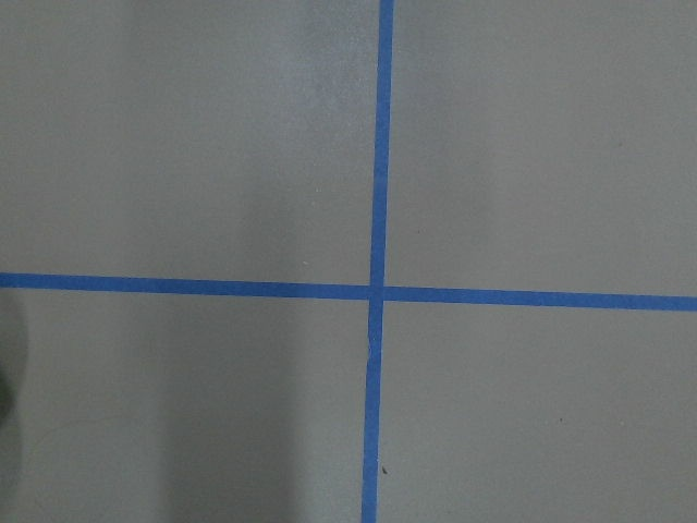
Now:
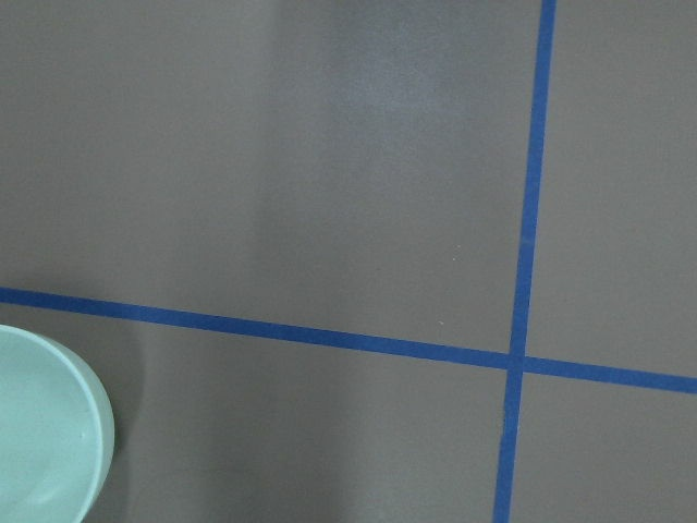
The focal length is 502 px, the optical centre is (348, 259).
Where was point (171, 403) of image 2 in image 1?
[56, 362]
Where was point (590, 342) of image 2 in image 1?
[443, 268]
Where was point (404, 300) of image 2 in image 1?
[269, 245]
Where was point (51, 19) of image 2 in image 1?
out of view
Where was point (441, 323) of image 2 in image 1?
[305, 263]
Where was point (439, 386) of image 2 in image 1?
[307, 321]
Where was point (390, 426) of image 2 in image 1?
[264, 363]
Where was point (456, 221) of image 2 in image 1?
[312, 168]
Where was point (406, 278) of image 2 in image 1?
[269, 224]
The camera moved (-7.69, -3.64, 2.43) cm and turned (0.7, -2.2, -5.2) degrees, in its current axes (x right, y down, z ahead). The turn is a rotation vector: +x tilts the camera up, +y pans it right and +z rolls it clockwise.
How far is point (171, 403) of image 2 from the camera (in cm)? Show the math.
Match in image 1: (56, 362)
Lens distortion: small
Without the rotation = (56, 362) rotated by (-0.7, 2.2, 5.2) degrees = (72, 341)
Disparity in x = 72 - 171 = -99 px
Pixels from centre = 72 - 348 = -276 px
Depth = (focal length * move right - pixels from centre * move ahead) / disparity = (502 * (-7.69) - (-276) * 2.43) / (-99) = (-3860.38 - (-670.68)) / (-99) = -3189.7 / (-99) = 32.2 cm
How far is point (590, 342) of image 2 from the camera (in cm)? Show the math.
Match in image 1: (443, 268)
Lens distortion: small
Without the rotation = (443, 268) rotated by (-0.7, 2.2, 5.2) degrees = (462, 284)
Disparity in x = 462 - 590 = -128 px
Pixels from centre = 462 - 348 = 114 px
Depth = (focal length * move right - pixels from centre * move ahead) / disparity = (502 * (-7.69) - 114 * 2.43) / (-128) = (-3860.38 - 277.02) / (-128) = -4137.4 / (-128) = 32.3 cm
